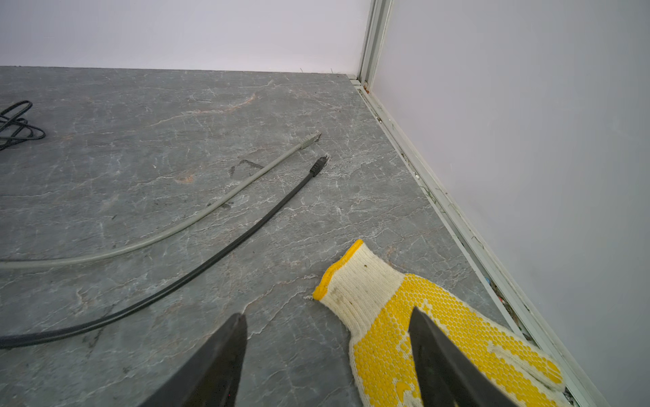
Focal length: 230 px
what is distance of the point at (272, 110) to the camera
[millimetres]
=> About 407 mm.
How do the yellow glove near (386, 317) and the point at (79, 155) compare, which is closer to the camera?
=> The yellow glove near (386, 317) is closer to the camera.
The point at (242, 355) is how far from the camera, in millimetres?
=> Estimated at 101 mm.
